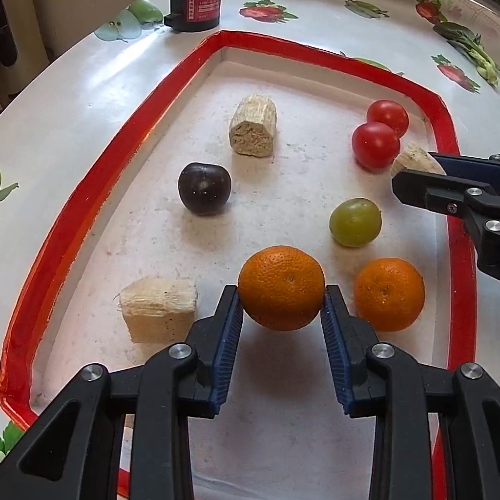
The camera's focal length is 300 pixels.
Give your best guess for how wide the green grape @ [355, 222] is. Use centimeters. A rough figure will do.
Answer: 3 centimeters
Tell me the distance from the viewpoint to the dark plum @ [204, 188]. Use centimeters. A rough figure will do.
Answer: 14 centimeters
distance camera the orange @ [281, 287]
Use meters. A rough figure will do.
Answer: 0.11 meters
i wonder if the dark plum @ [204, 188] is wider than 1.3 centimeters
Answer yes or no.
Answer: yes
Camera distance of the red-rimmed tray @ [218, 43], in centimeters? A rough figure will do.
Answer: 22 centimeters
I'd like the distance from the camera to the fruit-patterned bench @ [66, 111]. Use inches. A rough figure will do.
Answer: 7 inches
